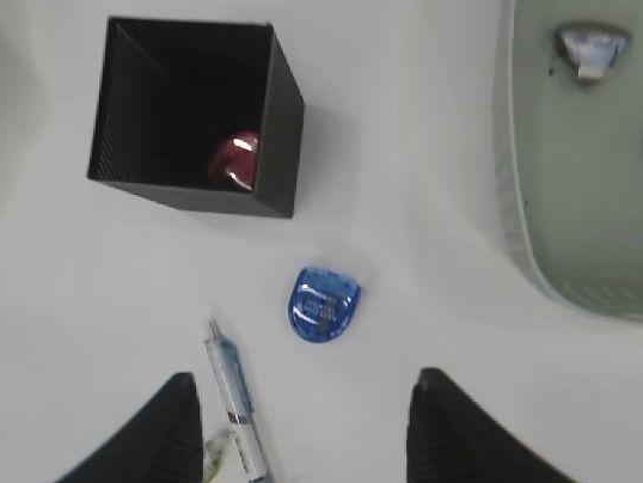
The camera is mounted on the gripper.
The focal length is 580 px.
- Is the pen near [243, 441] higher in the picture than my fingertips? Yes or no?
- No.
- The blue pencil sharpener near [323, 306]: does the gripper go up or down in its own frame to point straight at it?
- Shift down.
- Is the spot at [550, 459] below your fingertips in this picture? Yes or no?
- Yes.
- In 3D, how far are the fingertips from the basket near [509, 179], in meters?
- Estimated at 0.169 m.
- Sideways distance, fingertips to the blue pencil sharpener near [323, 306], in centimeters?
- 1.6 cm to the right.
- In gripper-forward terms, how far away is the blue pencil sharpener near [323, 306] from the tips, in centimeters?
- The blue pencil sharpener near [323, 306]: 18.5 cm.
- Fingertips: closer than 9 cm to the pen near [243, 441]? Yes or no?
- No
